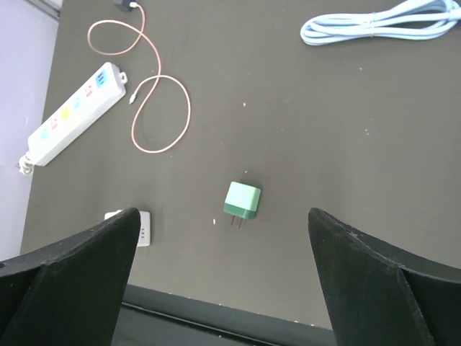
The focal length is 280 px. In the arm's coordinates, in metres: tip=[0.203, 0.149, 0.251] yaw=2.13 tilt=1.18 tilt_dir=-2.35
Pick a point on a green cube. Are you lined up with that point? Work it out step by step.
Green cube: at (242, 198)
Going straight down, the gripper lands at: (319, 232)
Offset right in the image ≈ -0.093 m
Offset up in the image ≈ 0.045 m
Image right, in the arm's axes = (cos(yaw), sin(yaw)) = (cos(2.13), sin(2.13)) = (-0.531, 0.848)
Image up, in the arm's axes = (-sin(yaw), cos(yaw)) = (-0.848, -0.531)
Move = offset right × image right + offset up × image up = -0.093 × (-0.531, 0.848) + 0.045 × (-0.848, -0.531) = (0.011, -0.103) m
Target = tip + move = (0.203, 0.149) + (0.011, -0.103) = (0.214, 0.046) m
Distance to move = √(0.011² + (-0.103)²) = 0.104 m
Lined up (within 0.02 m)? 0.104 ≥ 0.02, so no
